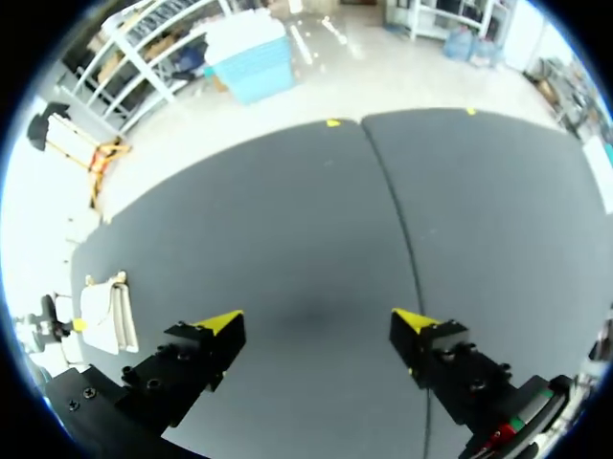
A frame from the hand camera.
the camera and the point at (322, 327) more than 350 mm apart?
no

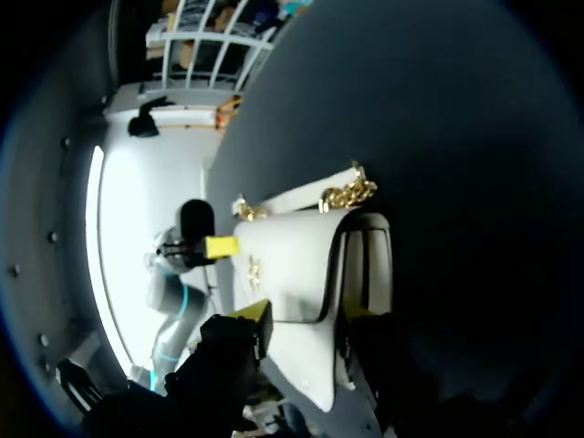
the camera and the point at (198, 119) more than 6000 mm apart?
no

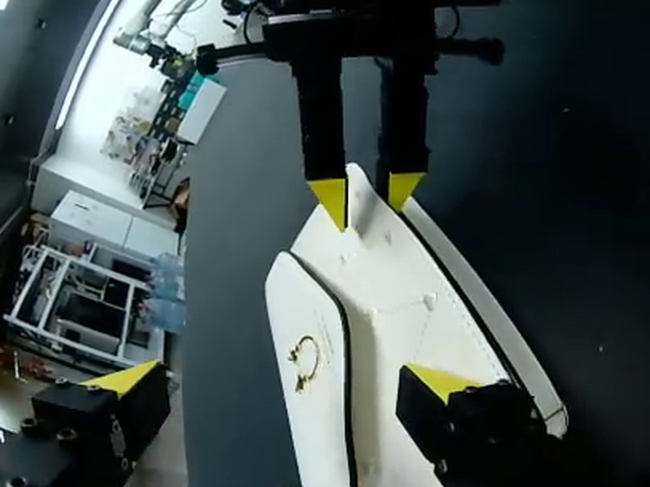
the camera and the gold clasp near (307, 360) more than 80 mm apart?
yes

